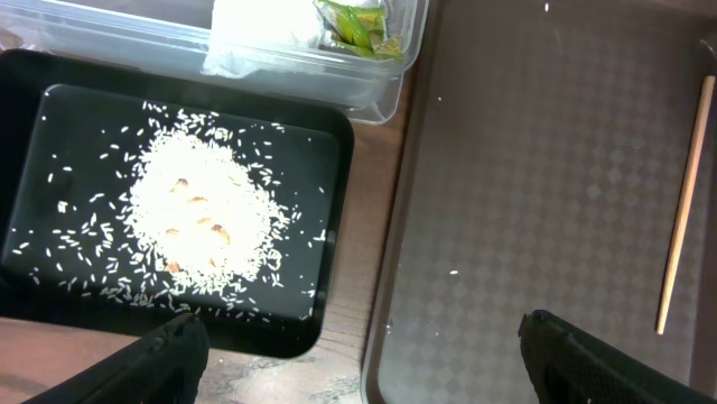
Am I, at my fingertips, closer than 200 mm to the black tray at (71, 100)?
Nope.
